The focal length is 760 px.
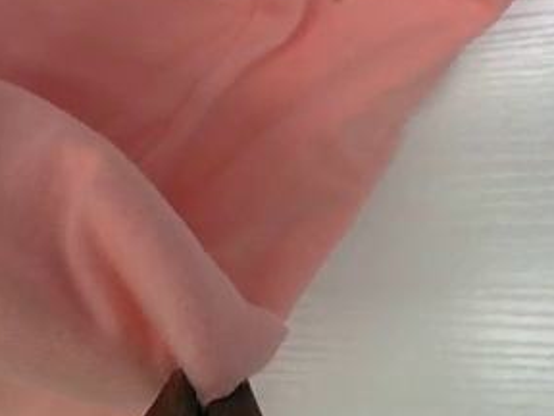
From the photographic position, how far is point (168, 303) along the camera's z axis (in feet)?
0.44

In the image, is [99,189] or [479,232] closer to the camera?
[99,189]

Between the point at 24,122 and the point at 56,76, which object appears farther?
the point at 56,76

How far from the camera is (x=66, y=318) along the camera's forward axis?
0.15 metres

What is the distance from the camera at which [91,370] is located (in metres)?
0.15

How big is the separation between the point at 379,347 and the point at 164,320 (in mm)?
125

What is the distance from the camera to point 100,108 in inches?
9.10

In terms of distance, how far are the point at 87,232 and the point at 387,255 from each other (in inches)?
4.59

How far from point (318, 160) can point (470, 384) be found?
0.09 meters

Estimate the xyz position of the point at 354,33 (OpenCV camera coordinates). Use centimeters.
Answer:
(2.1, -4.7, 21.6)

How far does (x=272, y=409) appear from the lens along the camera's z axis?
254 millimetres

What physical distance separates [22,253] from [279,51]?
0.10 m

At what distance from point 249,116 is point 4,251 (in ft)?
0.30

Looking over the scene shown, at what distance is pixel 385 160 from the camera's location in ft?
0.75

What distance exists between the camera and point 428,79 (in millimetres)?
223

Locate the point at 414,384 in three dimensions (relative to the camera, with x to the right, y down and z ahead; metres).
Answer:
(0.045, 0.058, 0.246)

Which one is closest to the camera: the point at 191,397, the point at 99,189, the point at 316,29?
the point at 191,397

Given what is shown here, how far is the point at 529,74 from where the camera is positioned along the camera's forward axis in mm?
225

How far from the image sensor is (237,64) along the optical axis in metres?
0.22

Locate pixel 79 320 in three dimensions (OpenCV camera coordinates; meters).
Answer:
(-0.040, 0.023, 0.150)

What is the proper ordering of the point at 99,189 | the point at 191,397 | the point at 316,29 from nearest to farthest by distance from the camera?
the point at 191,397 < the point at 99,189 < the point at 316,29

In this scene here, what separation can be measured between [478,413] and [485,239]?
0.06 meters
